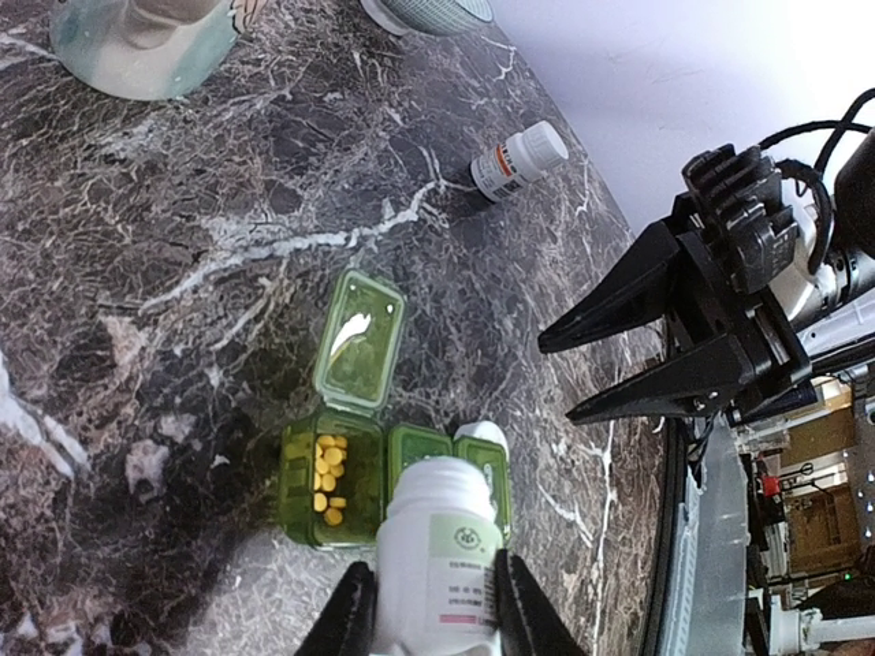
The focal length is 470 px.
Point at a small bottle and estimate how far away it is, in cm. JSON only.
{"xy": [520, 156], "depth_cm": 27.0}
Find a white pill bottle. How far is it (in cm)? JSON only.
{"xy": [438, 561], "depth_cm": 8.2}
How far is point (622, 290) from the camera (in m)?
0.191
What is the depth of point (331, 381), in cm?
13.5
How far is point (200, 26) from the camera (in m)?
0.112
